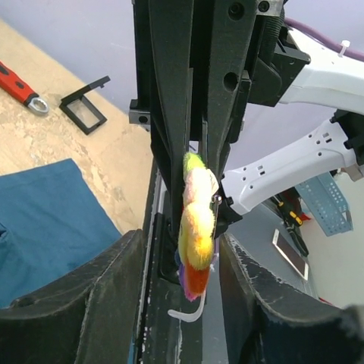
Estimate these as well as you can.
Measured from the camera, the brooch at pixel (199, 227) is 14 cm away.
